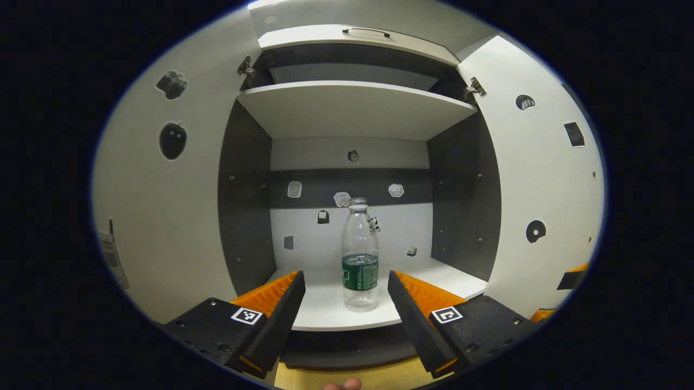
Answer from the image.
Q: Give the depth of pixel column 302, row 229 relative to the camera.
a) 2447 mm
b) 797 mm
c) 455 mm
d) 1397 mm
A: c
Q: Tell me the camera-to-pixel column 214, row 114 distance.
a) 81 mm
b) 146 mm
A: b
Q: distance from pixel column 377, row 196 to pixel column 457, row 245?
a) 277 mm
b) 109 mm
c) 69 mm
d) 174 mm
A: a
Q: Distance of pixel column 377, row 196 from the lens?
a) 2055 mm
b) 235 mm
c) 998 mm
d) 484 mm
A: d
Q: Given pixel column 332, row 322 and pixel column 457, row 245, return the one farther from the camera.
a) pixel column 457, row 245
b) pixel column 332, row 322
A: a
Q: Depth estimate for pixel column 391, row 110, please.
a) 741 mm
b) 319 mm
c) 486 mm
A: b
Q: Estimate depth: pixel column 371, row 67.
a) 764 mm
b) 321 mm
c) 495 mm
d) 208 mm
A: b
